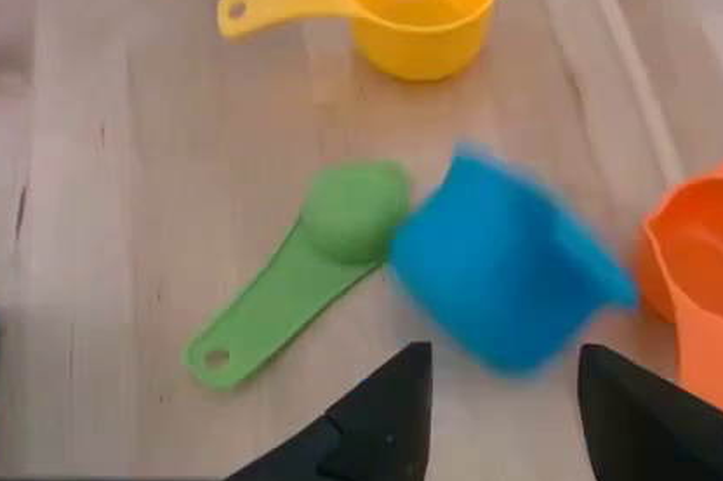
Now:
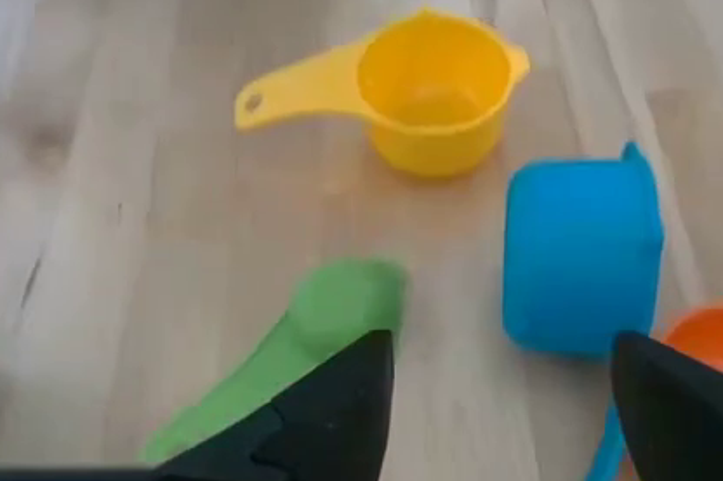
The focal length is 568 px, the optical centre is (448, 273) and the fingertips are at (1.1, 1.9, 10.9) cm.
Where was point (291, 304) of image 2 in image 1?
[302, 211]
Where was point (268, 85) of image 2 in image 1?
out of view
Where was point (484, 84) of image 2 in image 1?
out of view
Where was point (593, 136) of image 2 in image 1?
[569, 33]
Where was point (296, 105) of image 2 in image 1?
[283, 9]
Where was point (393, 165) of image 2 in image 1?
[383, 67]
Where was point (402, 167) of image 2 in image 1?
[392, 69]
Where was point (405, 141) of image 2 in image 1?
[396, 39]
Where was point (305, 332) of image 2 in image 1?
[320, 236]
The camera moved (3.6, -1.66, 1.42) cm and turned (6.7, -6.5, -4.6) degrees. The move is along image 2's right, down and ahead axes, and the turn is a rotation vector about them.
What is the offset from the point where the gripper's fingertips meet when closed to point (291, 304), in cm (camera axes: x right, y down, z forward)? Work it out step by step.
In image 1: (302, 211)
Lens distortion: small
Without the rotation = (302, 211) rotated by (-6.7, 6.5, 4.6) degrees = (372, 270)
Shift in x = 372 − 291 = 81 px
Pixels from centre = 372 − 448 = -76 px
Depth = (focal length × move right − pixels from centre × move ahead) ÷ shift = (568 × 3.6 − (-76) × 1.42) ÷ 81 = (2044.8 − (-107.92)) ÷ 81 = 2152.72 ÷ 81 = 26.6 cm
Right of the camera = (x − centre x) × depth ÷ focal length = (291 − 448) × 26.6 ÷ 568 = -7.4 cm
Down from the camera = (y − centre y) × depth ÷ focal length = (304 − 273) × 26.6 ÷ 568 = 1.5 cm
Offset = (right, down, depth) − fingertips = (-7.4, 1.5, 26.6) − (1.1, 1.9, 10.9) = (-8.5, -0.4, 15.7) cm
If I closed now, would that point be between the fingertips? no
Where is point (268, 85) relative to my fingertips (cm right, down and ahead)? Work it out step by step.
In image 1: out of view, so can't triangulate
Estimated depth ≈ 27.8 cm
Right of the camera = (x − centre x) × depth ÷ focal length = (268 − 448) × 27.8 ÷ 568 = -8.8 cm
Down from the camera = (y − centre y) × depth ÷ focal length = (85 − 273) × 27.8 ÷ 568 = -9.2 cm
Offset = (right, down, depth) − fingertips = (-8.8, -9.2, 27.8) − (1.1, 1.9, 10.9) = (-9.9, -11.1, 16.9) cm
If I closed now, would that point be between the fingertips? no
